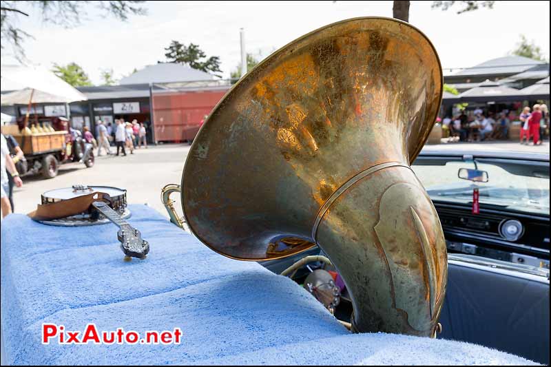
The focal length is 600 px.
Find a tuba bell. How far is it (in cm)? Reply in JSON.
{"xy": [330, 169], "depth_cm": 143.2}
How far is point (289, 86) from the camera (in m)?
1.414
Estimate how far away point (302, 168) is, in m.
1.437
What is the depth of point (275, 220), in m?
1.476
